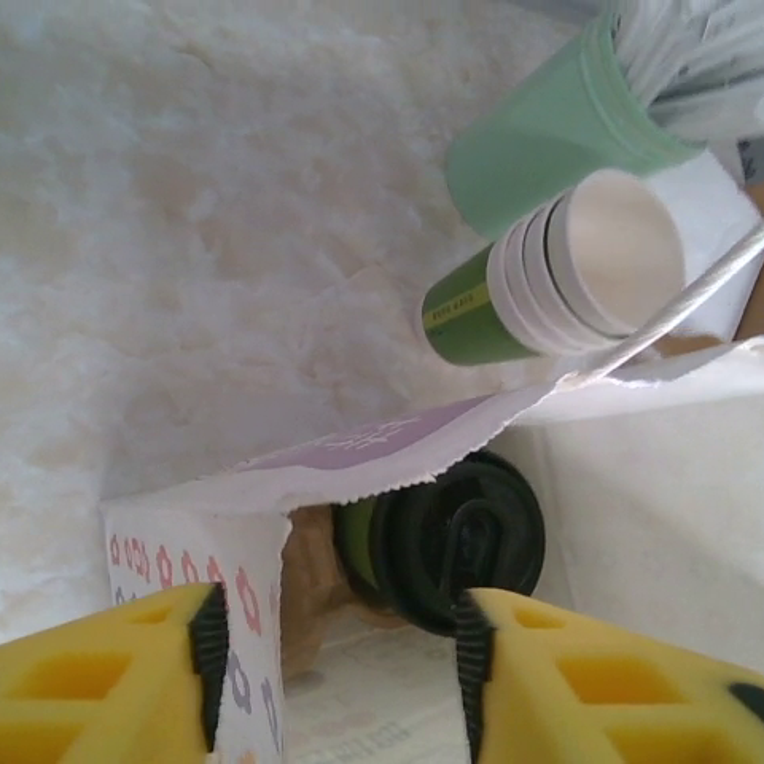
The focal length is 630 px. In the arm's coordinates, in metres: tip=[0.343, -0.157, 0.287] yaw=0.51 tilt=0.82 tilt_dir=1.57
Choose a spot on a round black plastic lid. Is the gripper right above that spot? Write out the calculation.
Round black plastic lid: at (452, 543)
Where the gripper would land: (263, 597)
Error right in the picture ~ 0.129 m
Error up in the picture ~ 0.011 m
Picture right, in the arm's axes = (cos(yaw), sin(yaw)) = (cos(0.51), sin(0.51)) = (0.873, 0.488)
Picture up, in the arm's axes = (-sin(yaw), cos(yaw)) = (-0.488, 0.873)
Move = error right * picture right + error up * picture up = 0.129 * (0.873, 0.488) + 0.011 * (-0.488, 0.873) = (0.107, 0.073) m
New position = tip + move = (0.343, -0.157) + (0.107, 0.073) = (0.450, -0.084) m
Distance to move = sqrt(0.107**2 + 0.073**2) = 0.130 m
Lined up (within 0.02 m)? 0.130 >= 0.02, so no
